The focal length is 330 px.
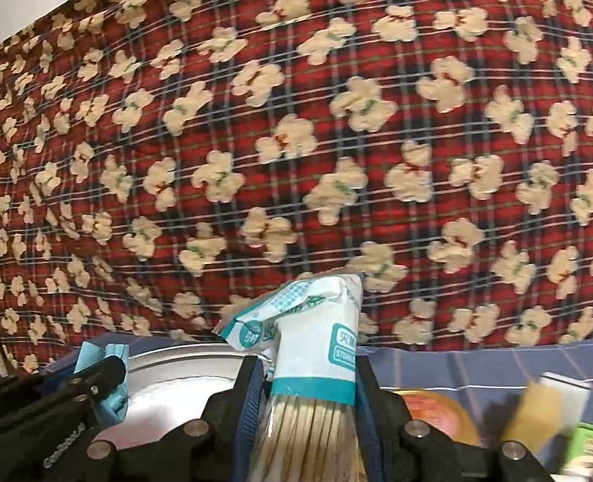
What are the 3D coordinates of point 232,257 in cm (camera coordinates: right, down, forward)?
(-9.0, 2.3, 45.7)

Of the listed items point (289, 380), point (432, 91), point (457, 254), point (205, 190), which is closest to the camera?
point (289, 380)

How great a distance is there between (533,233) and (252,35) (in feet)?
1.59

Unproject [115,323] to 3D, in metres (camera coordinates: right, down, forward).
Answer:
(-0.366, 0.157, 0.578)

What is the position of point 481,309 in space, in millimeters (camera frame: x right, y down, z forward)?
(263, 92, 408)

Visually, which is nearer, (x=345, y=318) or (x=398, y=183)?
(x=345, y=318)

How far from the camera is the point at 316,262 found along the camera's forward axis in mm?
432

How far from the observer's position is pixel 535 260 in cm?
37.7

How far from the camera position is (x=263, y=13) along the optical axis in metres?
0.40

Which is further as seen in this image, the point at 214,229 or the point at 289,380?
the point at 214,229

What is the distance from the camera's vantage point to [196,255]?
0.47 metres

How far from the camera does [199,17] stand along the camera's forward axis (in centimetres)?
41.9

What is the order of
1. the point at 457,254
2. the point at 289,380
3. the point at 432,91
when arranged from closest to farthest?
the point at 289,380, the point at 432,91, the point at 457,254

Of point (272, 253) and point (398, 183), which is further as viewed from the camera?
point (272, 253)

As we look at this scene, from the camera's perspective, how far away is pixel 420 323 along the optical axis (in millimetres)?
430

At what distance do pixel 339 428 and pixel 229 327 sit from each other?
56mm

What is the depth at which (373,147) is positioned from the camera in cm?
38.4

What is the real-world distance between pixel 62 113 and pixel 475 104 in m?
0.69

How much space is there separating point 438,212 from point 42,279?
2.689ft

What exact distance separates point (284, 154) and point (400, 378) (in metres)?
0.31

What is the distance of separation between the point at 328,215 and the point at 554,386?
12.90 inches

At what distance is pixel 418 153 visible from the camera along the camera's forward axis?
14.84 inches

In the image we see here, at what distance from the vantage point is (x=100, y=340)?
1.771ft
